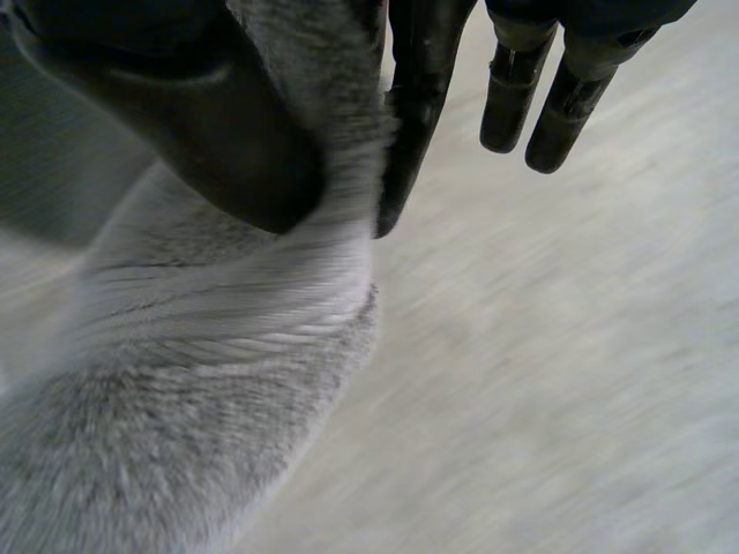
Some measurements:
I'd like the distance from the camera to pixel (717, 438).
Answer:
Close to 63.0 cm.
Estimate the camera's range to pixel (262, 530).
Answer:
It's about 55.5 cm away.
What is the Euclidean distance between pixel (700, 466) and pixel (262, 530)?
Answer:
roughly 59.2 cm
Give the depth of pixel (700, 466) relative to the camera.
Answer:
It's roughly 61.9 cm from the lens.
Tell me how far into the scene pixel (517, 338) sits, measured from the camera.
Answer:
Depth: 63.2 cm.
